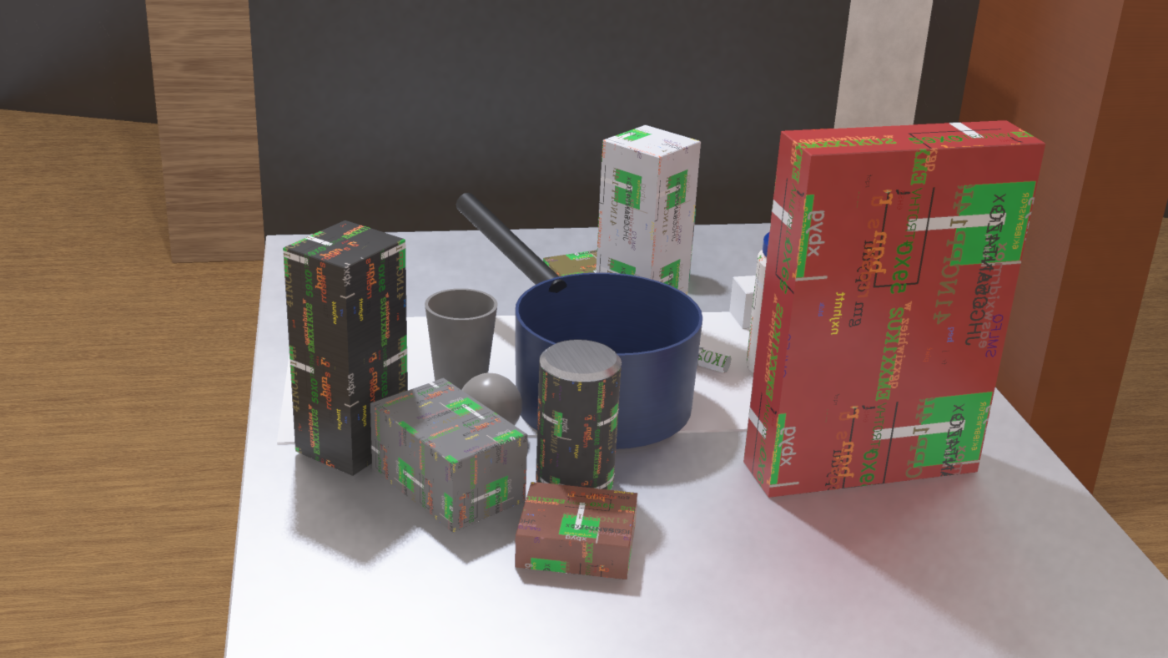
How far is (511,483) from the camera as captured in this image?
109.3 cm

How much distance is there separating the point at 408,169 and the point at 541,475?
69.2 cm

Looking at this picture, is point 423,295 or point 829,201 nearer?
point 829,201

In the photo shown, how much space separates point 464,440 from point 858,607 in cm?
32.9

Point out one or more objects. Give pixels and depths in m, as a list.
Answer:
- box (576, 530): 1.027 m

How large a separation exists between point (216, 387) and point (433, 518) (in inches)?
73.77

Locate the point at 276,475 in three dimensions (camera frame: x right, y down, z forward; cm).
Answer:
(-25.8, 12.3, 113.2)

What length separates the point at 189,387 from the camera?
9.310ft

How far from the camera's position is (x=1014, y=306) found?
8.037ft

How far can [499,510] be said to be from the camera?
1.096 meters

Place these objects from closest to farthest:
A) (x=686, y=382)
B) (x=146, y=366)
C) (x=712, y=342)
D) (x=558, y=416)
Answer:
1. (x=558, y=416)
2. (x=686, y=382)
3. (x=712, y=342)
4. (x=146, y=366)

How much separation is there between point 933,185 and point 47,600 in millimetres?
1720

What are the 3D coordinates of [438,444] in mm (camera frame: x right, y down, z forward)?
(-115, 91, 1064)

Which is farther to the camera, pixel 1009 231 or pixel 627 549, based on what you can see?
pixel 1009 231

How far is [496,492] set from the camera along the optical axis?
108.6 centimetres

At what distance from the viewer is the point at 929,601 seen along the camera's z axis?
1018mm

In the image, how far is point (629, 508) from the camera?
41.64 inches

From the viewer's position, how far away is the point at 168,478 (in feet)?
8.299
